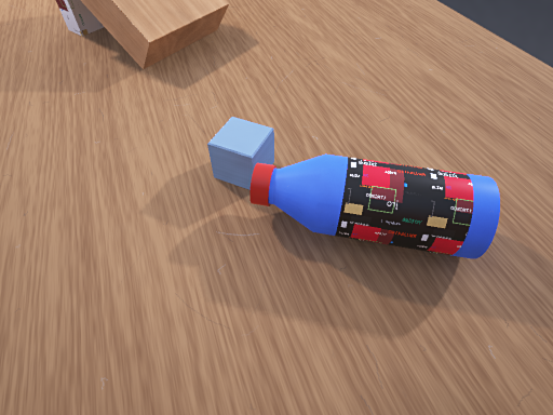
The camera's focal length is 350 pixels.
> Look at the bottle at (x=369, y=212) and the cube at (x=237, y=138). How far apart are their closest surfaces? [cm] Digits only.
0.6
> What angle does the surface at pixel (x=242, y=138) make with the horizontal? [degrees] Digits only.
0
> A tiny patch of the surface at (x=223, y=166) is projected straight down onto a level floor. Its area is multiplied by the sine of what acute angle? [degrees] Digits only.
0
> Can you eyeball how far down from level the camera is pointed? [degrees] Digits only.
50
